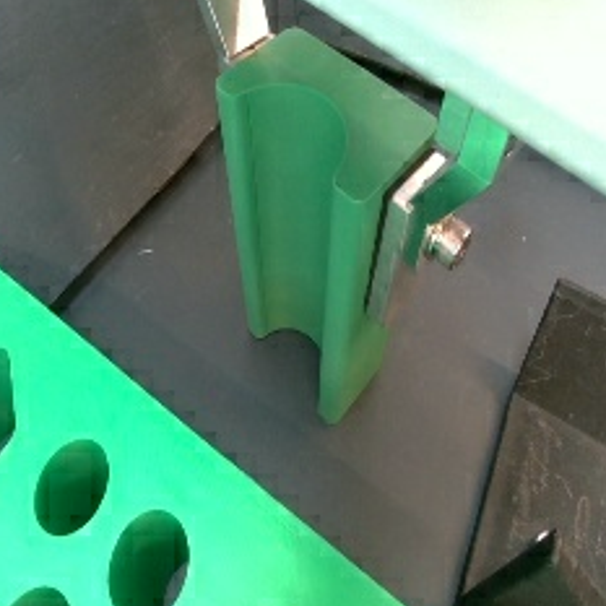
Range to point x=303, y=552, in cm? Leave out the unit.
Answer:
10.9
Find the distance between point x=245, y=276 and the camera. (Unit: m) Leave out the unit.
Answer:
0.192
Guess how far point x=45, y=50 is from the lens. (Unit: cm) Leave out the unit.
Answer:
20.5
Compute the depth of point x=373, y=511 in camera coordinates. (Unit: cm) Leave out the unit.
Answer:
16.3
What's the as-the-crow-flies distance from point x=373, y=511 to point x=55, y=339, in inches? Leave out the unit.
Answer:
5.1
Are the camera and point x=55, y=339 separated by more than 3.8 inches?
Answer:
Yes.
